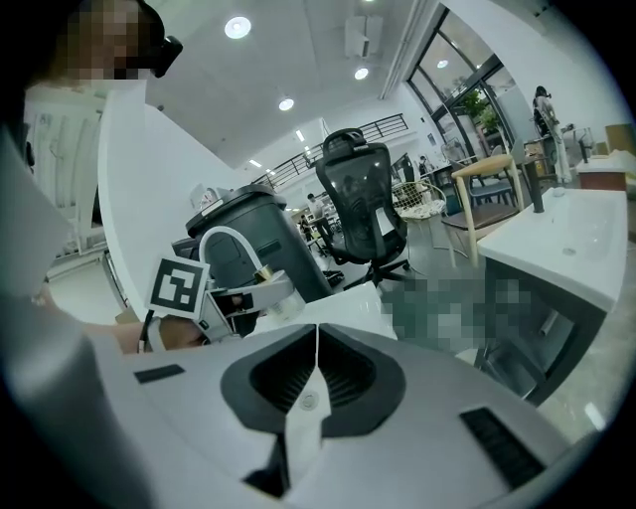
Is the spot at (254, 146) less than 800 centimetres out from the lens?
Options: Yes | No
Yes
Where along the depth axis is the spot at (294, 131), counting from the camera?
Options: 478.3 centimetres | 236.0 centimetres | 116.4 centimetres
478.3 centimetres
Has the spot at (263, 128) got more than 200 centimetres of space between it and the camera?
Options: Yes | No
Yes
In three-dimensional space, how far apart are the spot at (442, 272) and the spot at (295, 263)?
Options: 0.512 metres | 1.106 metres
1.106 metres
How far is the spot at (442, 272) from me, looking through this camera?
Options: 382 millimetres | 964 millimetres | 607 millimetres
964 millimetres
